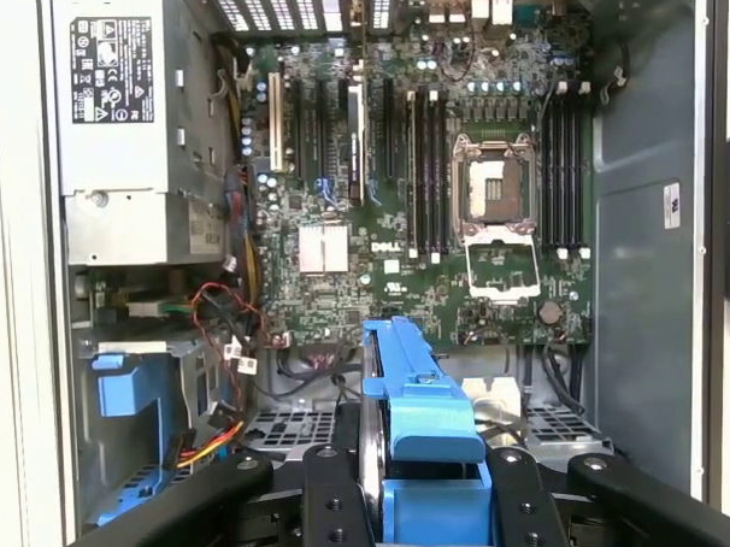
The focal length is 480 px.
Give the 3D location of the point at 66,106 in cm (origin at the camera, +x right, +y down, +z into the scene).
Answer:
(-18.4, -10.3, 29.0)

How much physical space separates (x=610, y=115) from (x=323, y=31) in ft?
0.873

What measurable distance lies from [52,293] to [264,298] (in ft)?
0.586

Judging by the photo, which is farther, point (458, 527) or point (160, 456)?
point (160, 456)

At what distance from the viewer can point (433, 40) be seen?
0.436 metres

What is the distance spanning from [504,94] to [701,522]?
415 mm

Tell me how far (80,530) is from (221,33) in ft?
1.232

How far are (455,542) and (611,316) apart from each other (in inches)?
14.94

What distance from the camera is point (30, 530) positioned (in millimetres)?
460

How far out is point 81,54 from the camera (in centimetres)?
29.0

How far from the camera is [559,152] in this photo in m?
0.440

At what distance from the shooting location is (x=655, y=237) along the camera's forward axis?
1.152 feet

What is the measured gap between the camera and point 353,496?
0.089 metres

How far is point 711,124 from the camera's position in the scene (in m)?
0.297

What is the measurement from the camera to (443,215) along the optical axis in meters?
0.439

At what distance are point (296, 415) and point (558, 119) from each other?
365 mm

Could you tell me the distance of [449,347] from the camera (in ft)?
1.478

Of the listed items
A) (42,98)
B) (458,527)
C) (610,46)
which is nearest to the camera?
(458,527)

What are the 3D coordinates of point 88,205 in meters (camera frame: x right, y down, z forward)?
(-0.172, -0.042, 0.294)

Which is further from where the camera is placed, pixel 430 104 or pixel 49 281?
pixel 430 104

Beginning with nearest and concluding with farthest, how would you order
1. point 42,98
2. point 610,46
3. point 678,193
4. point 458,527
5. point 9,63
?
point 458,527 < point 42,98 < point 678,193 < point 610,46 < point 9,63

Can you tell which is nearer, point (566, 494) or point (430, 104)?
point (566, 494)

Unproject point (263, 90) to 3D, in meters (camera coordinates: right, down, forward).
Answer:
(-0.093, -0.166, 0.433)
